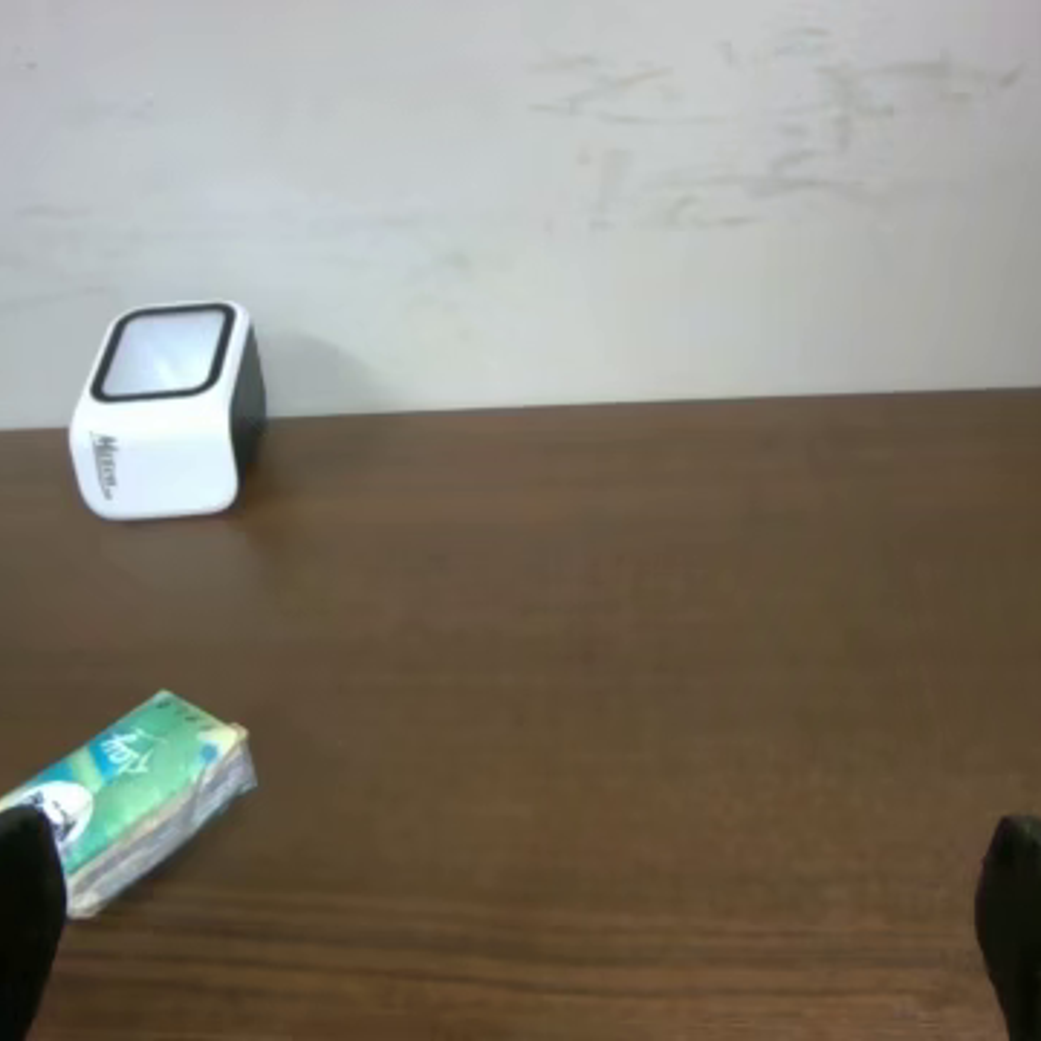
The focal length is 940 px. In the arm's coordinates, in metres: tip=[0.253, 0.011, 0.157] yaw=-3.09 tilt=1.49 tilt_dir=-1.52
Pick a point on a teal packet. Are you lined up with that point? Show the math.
Teal packet: pixel (128, 796)
Spot straight below the gripper: below the picture
Offset right in the picture ≈ -0.138 m
Offset up in the picture ≈ 0.155 m
Picture right, in the arm's axes = (cos(yaw), sin(yaw)) = (cos(-3.09), sin(-3.09)) = (-0.999, -0.052)
Picture up, in the arm's axes = (-sin(yaw), cos(yaw)) = (0.052, -0.999)
Move = offset right × picture right + offset up × picture up = -0.138 × (-0.999, -0.052) + 0.155 × (0.052, -0.999) = (0.146, -0.148) m
Target = tip + move = (0.253, 0.011) + (0.146, -0.148) = (0.399, -0.137) m
Distance to move = √(0.146² + (-0.148)²) = 0.208 m
Lined up (within 0.02 m)? 0.208 ≥ 0.02, so no
